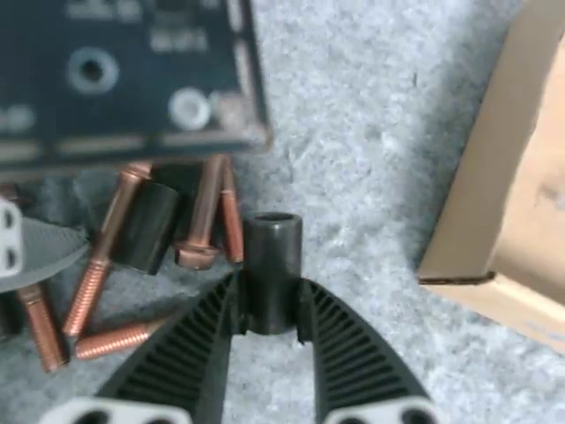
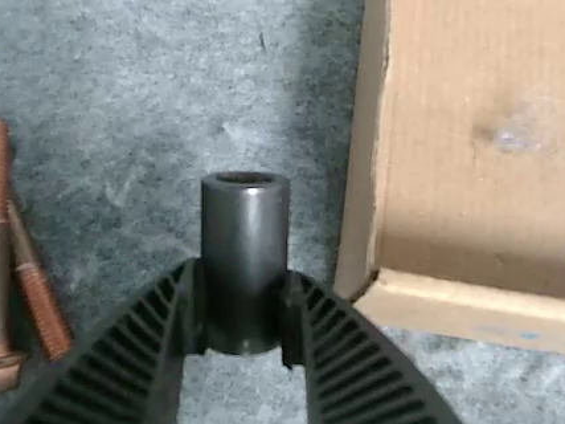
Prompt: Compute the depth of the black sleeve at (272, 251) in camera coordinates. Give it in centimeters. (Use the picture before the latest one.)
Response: about 12.1 centimeters

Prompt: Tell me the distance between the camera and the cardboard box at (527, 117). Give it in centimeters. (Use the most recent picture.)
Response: about 20.0 centimeters

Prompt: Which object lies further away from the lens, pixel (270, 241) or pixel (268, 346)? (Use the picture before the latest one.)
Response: pixel (268, 346)

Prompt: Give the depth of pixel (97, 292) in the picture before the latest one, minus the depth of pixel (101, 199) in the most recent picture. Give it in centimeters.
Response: -3.0 centimeters

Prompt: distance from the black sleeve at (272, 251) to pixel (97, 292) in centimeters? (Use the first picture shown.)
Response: about 7.8 centimeters

